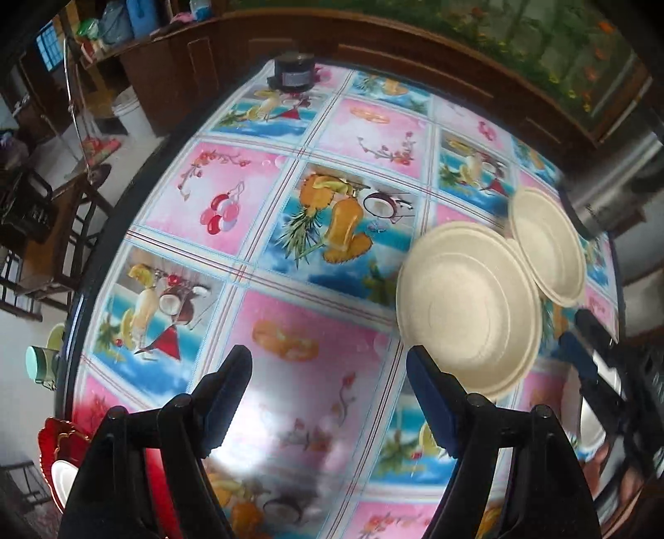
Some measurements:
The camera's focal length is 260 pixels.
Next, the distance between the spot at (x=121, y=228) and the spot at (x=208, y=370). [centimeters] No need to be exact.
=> 19 cm.
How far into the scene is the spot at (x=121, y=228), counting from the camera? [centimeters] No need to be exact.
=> 21 cm.
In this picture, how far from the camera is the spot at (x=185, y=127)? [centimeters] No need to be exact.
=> 26 cm.
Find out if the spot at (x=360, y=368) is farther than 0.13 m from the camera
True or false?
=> True.
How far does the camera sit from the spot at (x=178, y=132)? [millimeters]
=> 256 mm.
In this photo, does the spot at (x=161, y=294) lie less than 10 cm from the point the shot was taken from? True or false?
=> False.
